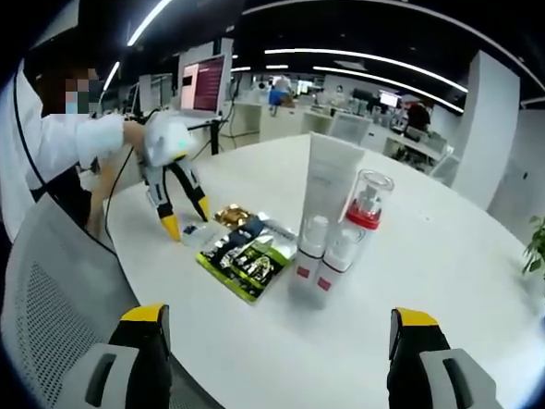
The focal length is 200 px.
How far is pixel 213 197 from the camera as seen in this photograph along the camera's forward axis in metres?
0.430

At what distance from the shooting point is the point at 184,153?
252 mm

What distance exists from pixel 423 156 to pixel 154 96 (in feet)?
18.793

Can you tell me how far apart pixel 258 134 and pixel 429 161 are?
3.188 meters

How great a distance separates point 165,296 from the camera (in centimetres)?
21.5

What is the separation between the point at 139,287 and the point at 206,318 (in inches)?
4.65

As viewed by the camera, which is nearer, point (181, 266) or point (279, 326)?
point (279, 326)

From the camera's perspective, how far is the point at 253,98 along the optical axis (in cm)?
310.2

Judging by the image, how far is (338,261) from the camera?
0.580 feet

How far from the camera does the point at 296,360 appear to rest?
163mm

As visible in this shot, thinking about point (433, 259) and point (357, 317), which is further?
point (433, 259)

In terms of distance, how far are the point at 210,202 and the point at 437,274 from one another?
1.657 ft

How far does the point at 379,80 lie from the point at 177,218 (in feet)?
18.315

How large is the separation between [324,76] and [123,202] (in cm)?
567.4

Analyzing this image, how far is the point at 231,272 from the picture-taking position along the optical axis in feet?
0.856

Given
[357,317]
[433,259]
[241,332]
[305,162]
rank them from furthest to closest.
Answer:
1. [305,162]
2. [433,259]
3. [357,317]
4. [241,332]

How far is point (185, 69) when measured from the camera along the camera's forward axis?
2.277 feet

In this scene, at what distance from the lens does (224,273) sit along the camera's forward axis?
0.847ft

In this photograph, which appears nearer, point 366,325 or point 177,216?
point 366,325

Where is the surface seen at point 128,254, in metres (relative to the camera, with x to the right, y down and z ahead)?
(-0.251, 0.080, 0.266)

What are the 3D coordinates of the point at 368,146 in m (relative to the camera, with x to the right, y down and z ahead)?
(1.130, -0.706, 2.071)

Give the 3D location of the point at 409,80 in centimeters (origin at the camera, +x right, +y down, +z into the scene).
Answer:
(341.9, -323.2, 330.5)

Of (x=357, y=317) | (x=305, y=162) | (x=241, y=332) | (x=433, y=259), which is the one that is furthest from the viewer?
(x=305, y=162)
